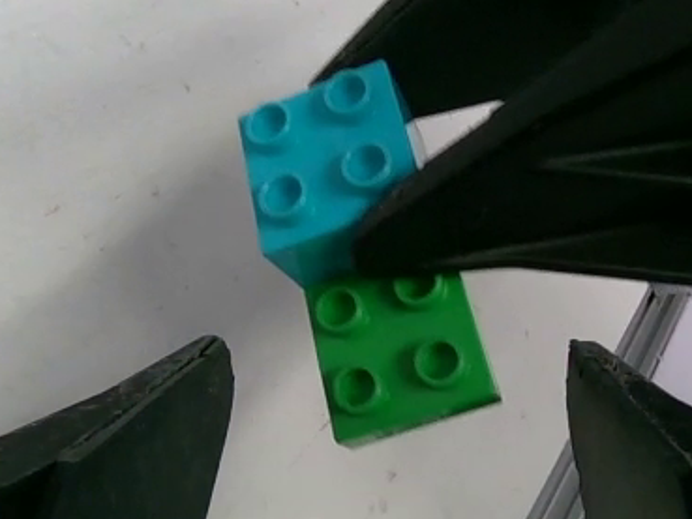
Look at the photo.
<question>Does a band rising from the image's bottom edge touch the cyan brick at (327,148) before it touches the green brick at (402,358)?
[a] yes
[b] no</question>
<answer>b</answer>
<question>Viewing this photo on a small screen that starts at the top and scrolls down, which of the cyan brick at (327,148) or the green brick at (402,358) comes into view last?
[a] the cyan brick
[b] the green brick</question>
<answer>b</answer>
